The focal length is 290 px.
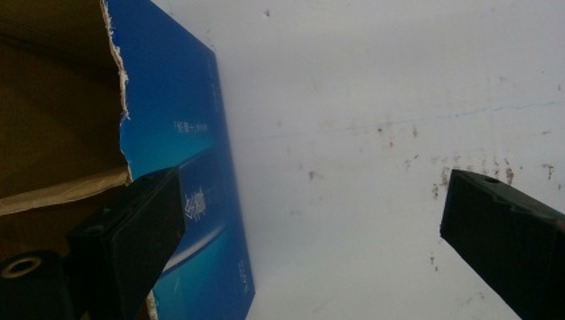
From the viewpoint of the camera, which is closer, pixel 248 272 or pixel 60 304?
pixel 60 304

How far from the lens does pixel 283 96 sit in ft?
0.904

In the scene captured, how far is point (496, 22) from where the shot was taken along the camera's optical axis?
0.819 feet

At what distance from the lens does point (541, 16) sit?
0.806ft

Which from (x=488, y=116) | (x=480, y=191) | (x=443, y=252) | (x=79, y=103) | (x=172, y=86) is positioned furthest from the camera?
(x=443, y=252)

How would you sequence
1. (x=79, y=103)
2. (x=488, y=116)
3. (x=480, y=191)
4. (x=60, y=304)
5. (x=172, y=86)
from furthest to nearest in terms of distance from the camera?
1. (x=488, y=116)
2. (x=79, y=103)
3. (x=172, y=86)
4. (x=480, y=191)
5. (x=60, y=304)

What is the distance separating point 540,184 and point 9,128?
0.411 meters

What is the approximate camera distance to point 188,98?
0.199 meters

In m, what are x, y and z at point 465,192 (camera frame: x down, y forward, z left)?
(0.010, 0.085, -0.054)

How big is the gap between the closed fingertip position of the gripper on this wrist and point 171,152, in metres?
0.090

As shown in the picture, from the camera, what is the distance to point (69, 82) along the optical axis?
8.62 inches

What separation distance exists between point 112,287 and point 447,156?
282mm

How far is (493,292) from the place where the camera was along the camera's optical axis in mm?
281

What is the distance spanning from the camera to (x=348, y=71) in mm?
267

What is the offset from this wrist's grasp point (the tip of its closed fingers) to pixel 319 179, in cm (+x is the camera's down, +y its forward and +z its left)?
(1.1, 16.9, -2.6)

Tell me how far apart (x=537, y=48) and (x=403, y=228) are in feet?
0.643

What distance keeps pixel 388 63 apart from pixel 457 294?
235 millimetres

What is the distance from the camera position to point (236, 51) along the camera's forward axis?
0.900 feet

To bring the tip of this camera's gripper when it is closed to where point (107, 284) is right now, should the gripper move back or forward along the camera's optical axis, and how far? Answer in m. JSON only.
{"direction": "back", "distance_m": 0.052}

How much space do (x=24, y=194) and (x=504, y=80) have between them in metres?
0.369

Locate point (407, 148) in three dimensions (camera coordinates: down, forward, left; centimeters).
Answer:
(-1.1, 27.1, -11.6)

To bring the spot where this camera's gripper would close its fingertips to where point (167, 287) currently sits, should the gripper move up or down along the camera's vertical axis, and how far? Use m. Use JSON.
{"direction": "down", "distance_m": 0.056}

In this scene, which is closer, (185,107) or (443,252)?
(185,107)

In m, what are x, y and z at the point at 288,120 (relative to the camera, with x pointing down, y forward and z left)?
(-0.038, 0.278, -0.005)

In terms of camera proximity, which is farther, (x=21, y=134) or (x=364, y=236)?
(x=364, y=236)

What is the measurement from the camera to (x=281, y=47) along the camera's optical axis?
0.270 m

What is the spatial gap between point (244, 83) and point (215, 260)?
0.162 meters
